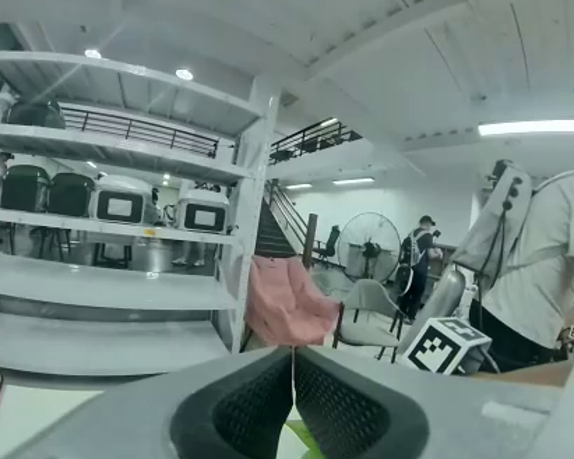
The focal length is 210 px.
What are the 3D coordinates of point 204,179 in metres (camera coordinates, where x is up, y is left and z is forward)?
(0.403, 0.650, 1.601)

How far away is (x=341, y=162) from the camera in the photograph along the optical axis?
4464 mm

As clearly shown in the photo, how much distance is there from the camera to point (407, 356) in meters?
0.230

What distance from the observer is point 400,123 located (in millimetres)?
2712

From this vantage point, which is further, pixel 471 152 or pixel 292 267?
pixel 471 152

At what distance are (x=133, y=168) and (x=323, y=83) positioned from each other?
6.951 ft

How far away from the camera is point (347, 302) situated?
163.1cm

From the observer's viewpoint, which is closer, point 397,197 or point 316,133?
point 397,197

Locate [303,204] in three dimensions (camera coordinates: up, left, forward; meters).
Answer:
(0.784, -0.515, 6.493)

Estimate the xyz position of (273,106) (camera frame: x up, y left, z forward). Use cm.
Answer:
(85.2, 9.9, 135.9)

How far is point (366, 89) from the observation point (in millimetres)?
2200

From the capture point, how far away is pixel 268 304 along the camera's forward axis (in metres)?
1.405

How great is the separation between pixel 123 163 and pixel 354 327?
216.1cm

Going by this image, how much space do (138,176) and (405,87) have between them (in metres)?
2.778

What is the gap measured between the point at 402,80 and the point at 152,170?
2574mm

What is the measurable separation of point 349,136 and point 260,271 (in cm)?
428.2

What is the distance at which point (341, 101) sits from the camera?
234.7 cm

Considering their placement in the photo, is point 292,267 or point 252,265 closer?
point 252,265

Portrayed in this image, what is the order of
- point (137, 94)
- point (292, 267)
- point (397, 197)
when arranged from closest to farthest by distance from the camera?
point (137, 94), point (292, 267), point (397, 197)

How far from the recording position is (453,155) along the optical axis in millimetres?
3014

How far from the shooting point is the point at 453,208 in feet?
11.377

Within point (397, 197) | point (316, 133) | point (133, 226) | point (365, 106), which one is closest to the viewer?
point (133, 226)

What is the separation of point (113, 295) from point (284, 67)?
95.10 inches
